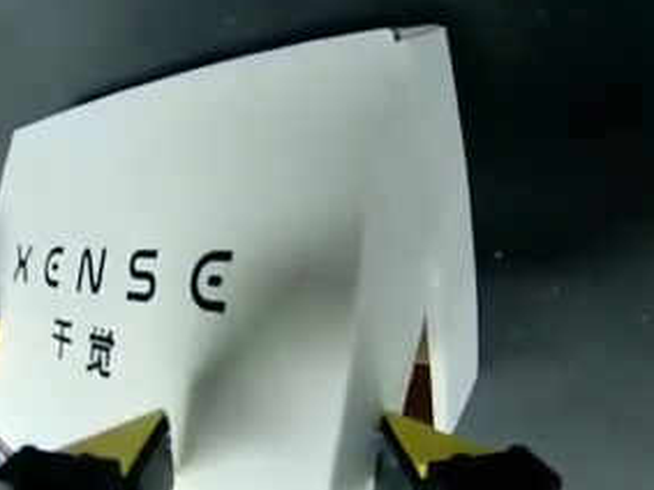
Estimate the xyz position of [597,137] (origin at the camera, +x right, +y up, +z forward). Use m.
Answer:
(0.083, 0.031, 0.128)

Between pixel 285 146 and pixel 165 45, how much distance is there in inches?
3.82

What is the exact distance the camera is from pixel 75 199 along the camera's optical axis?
17.8 cm

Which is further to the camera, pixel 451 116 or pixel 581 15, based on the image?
pixel 451 116

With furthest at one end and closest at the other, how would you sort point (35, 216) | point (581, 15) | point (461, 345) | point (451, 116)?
1. point (35, 216)
2. point (461, 345)
3. point (451, 116)
4. point (581, 15)

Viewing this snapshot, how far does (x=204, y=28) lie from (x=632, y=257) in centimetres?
17.6

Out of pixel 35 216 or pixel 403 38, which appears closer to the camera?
pixel 403 38

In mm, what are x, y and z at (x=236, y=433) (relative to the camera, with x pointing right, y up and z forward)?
(-24, -52, 125)

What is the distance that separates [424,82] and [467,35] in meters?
0.026

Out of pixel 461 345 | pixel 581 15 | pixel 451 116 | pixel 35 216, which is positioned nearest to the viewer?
pixel 581 15

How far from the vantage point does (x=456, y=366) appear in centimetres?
15.7

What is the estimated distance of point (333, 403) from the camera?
0.368 feet

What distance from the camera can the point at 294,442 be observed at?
116mm

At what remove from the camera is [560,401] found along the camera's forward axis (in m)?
0.183

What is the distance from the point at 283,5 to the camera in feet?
0.497

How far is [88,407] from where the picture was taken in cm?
15.9

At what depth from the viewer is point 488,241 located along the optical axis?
0.164 meters

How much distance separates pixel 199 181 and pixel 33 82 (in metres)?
0.178

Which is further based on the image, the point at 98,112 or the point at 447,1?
the point at 98,112

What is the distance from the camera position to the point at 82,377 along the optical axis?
166 millimetres

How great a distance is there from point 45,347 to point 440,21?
19.9 centimetres

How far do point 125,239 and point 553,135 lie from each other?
0.144m

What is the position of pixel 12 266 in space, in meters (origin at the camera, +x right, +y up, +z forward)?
(-0.155, -0.012, 0.205)
